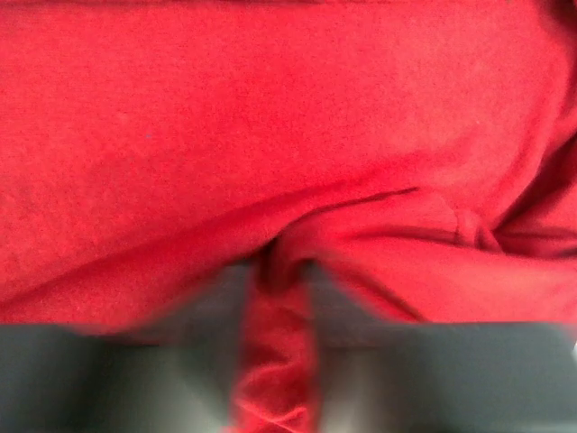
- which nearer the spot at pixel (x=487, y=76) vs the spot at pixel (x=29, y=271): the spot at pixel (x=29, y=271)
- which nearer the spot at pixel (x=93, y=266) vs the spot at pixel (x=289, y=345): the spot at pixel (x=93, y=266)
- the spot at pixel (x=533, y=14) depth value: 0.155 m
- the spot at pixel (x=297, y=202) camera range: 0.143 m
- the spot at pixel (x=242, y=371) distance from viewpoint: 0.148 m
